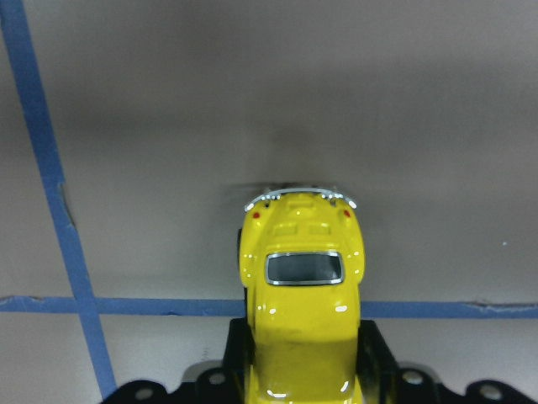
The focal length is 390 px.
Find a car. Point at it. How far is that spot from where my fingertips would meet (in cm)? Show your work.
Where the fingertips would meet: pixel (301, 343), depth ≈ 16.0 cm
Car: pixel (301, 244), depth ≈ 13.5 cm
Ahead = object depth - fingertip depth = 13.5 - 16.0 = -2.5 cm
Right of the fingertips ≈ -0.2 cm
Down from the fingertips ≈ -4.3 cm
Straight-line distance = √(ahead² + right² + down²) = √((-2.5)² + (-0.2)² + (-4.3)²) = 5.0 cm
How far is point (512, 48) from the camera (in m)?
0.134
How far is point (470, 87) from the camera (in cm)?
14.0
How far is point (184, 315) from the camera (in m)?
0.189
